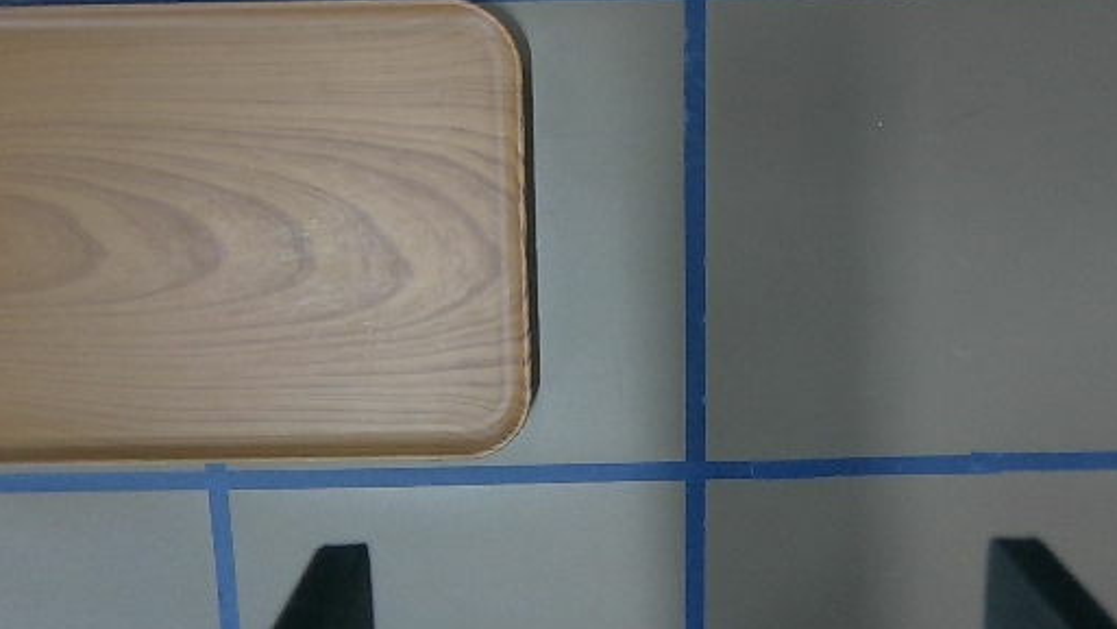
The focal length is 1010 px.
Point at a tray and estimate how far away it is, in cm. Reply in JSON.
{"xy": [203, 231], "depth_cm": 48.9}
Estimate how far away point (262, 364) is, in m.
0.50
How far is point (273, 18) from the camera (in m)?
0.47
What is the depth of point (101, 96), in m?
0.48
